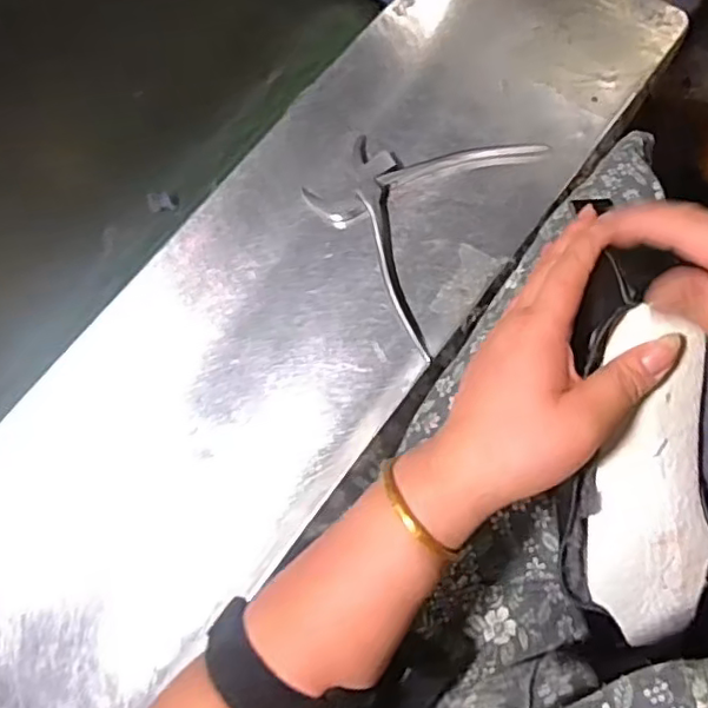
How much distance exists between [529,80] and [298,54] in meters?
0.222

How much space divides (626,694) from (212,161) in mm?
511

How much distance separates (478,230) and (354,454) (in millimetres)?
192

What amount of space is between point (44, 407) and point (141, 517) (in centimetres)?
10.6

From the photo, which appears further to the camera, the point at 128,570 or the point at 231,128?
the point at 231,128

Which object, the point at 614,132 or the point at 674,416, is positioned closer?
the point at 674,416

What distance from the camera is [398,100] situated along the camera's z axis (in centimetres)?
55.8

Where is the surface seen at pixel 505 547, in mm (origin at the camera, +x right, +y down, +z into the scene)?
(96, 116, 427)

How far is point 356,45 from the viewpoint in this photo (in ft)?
1.900

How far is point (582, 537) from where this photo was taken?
0.369 metres

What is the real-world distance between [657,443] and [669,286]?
0.336 ft

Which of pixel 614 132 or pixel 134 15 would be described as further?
pixel 134 15

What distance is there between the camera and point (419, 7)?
1.885 feet

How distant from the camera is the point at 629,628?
1.283ft

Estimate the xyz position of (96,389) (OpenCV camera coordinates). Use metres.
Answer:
(-0.177, 0.021, 0.552)

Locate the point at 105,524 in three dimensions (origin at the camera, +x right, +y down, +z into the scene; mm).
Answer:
(-164, 114, 542)

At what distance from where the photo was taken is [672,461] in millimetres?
346

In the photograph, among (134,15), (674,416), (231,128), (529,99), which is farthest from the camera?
(134,15)

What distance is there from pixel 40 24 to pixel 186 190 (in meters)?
0.261

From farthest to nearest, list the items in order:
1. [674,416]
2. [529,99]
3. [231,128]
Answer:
[231,128], [529,99], [674,416]

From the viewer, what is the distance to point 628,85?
1.750 ft

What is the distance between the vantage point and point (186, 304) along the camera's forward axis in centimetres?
55.8

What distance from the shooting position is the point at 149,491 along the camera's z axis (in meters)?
0.541
